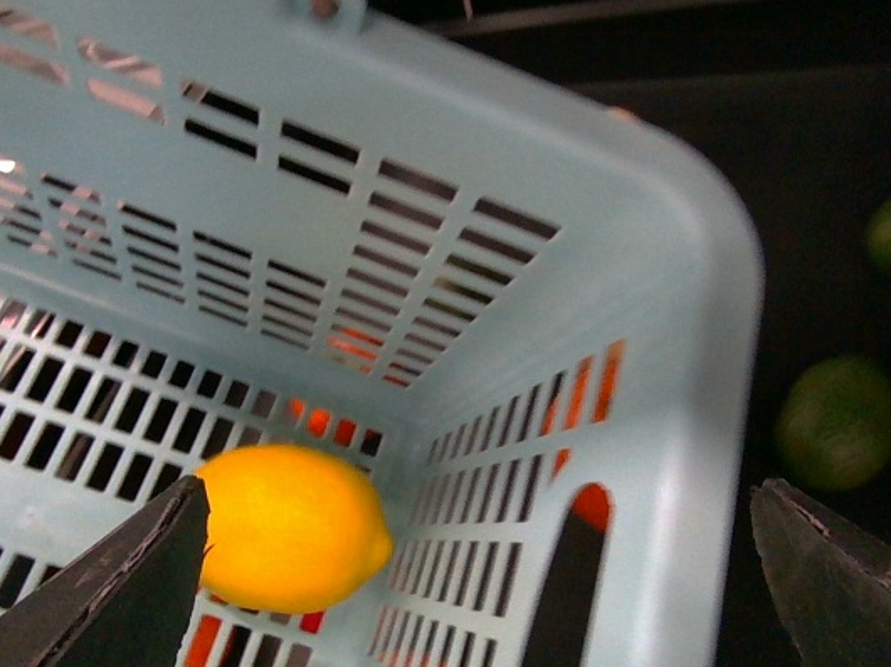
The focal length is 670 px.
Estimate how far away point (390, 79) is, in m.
0.165
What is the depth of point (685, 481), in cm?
14.8
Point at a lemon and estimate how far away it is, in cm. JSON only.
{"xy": [298, 535], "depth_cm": 24.1}
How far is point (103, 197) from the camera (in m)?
0.244
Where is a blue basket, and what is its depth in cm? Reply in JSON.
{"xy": [209, 210], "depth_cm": 23.3}
